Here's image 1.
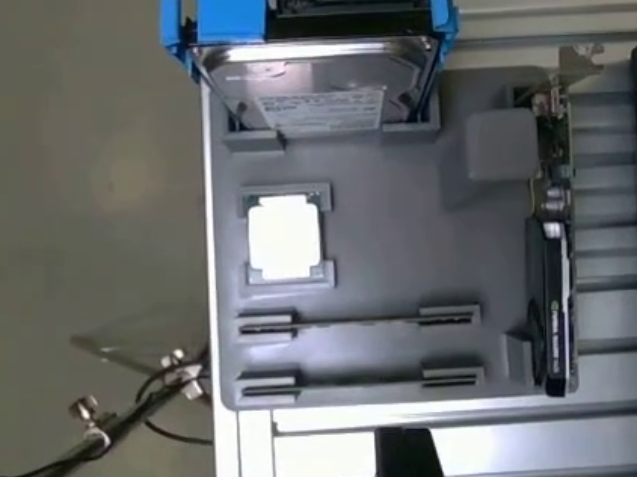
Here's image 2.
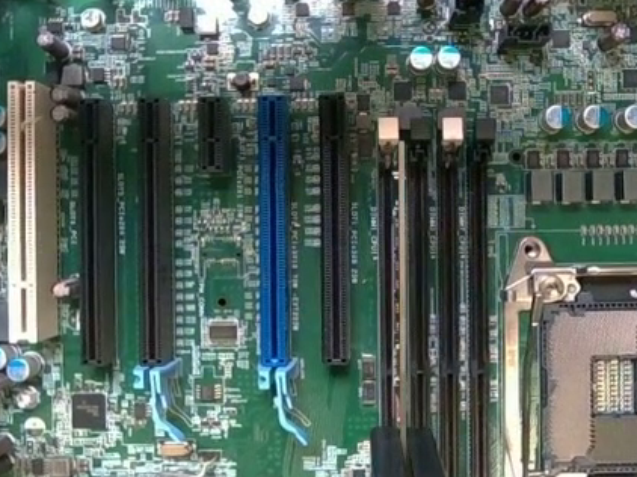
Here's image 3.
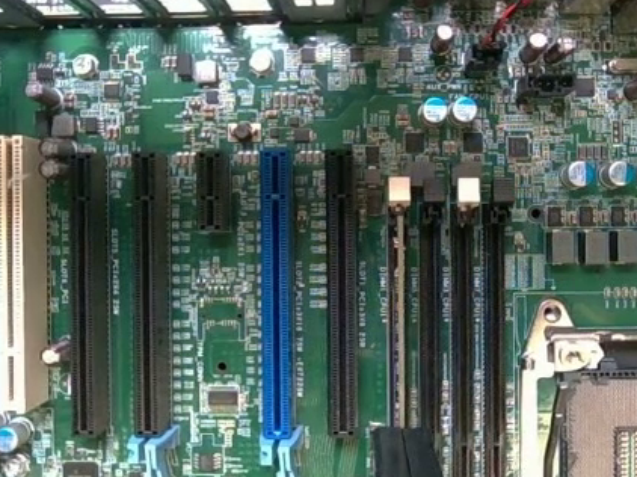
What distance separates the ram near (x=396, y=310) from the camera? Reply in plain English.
Around 7.5 in.
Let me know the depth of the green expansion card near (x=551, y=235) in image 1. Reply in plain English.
11.5 in from the camera.
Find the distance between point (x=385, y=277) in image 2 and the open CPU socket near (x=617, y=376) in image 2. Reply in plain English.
~3.4 in
